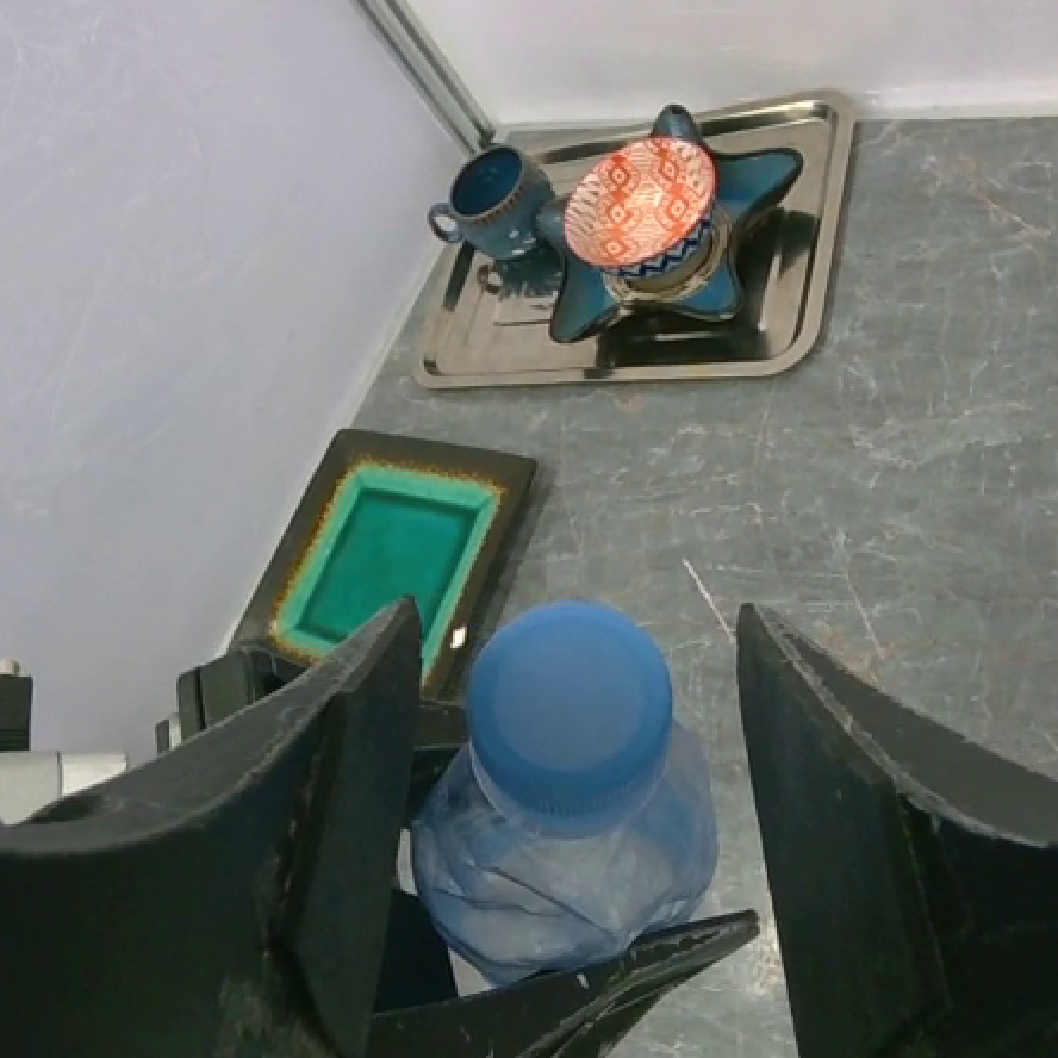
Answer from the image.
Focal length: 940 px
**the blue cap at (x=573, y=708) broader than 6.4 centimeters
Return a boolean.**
false

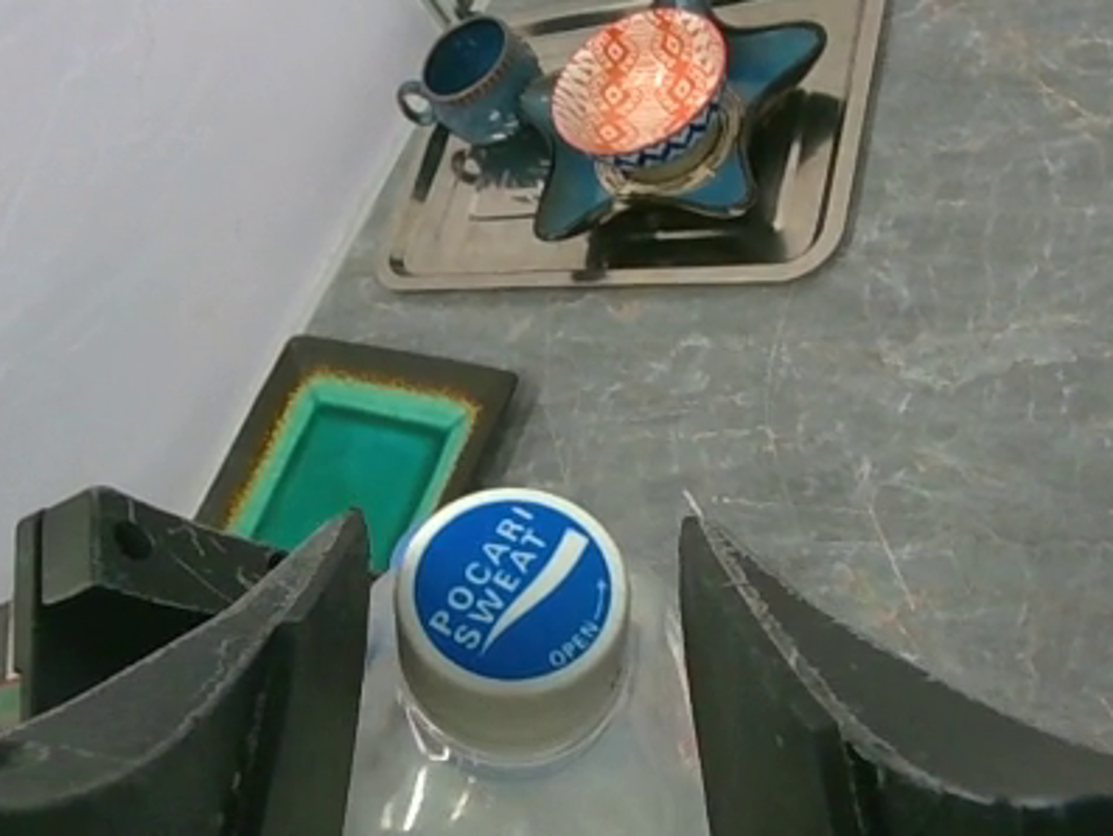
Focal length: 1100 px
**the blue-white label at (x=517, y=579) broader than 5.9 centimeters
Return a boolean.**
false

